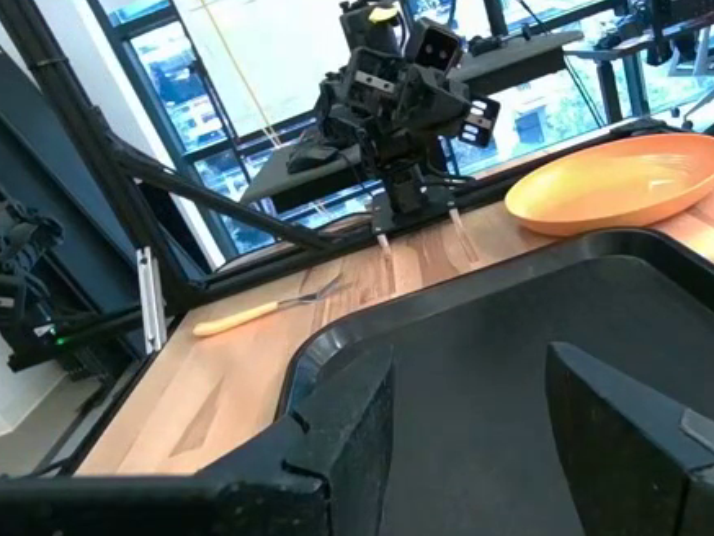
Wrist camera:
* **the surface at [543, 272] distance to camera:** 19.6 in
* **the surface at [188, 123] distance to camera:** 141.9 in
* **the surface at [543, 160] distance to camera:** 30.5 in
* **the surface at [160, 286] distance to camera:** 31.5 in
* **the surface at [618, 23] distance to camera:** 96.4 in
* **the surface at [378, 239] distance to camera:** 29.6 in
